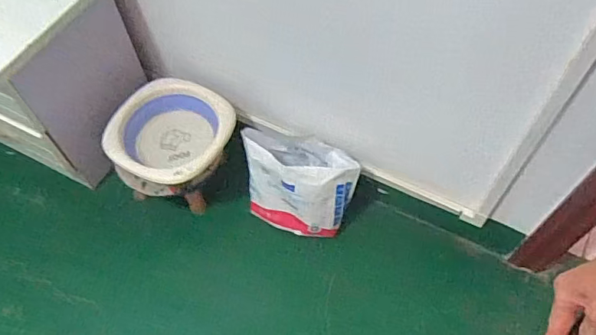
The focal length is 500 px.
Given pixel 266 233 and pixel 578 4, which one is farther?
pixel 266 233

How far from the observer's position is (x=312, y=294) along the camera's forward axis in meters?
1.165

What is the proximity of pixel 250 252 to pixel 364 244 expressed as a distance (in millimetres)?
281

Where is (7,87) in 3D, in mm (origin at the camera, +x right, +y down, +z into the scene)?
(-568, -156, 971)

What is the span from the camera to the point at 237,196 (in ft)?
4.180

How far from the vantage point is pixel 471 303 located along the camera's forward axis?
115.1cm

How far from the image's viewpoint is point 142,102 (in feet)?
3.849

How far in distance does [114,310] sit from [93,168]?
13.74 inches

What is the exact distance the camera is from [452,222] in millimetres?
1237

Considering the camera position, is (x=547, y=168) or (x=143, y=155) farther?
(x=143, y=155)

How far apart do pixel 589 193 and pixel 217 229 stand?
2.658ft

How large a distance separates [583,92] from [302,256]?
70.7 centimetres

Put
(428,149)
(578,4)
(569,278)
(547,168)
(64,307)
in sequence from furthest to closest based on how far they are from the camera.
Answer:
(64,307) > (428,149) > (547,168) > (578,4) > (569,278)

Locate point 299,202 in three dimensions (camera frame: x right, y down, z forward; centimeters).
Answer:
(0.4, 8.0, 113.8)

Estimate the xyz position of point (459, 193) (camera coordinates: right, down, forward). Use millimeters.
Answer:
(349, 57, 1077)

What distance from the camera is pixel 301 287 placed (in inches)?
46.29

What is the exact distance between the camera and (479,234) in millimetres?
1212

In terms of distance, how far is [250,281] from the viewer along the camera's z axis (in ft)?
3.886

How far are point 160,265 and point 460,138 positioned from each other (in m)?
0.745

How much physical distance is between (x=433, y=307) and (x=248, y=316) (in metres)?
0.430

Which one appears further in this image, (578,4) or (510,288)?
(510,288)

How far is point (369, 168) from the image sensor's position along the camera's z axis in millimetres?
1160

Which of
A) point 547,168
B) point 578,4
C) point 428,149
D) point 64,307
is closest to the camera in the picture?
point 578,4
